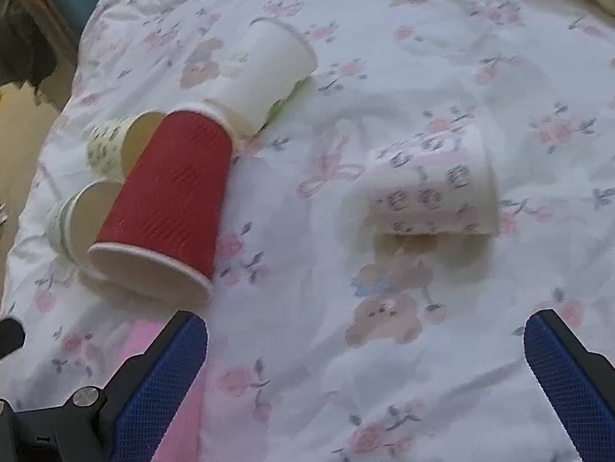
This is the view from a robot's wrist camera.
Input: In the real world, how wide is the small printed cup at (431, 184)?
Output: Approx. 6.9cm.
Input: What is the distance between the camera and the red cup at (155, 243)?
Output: Approx. 19.1cm.
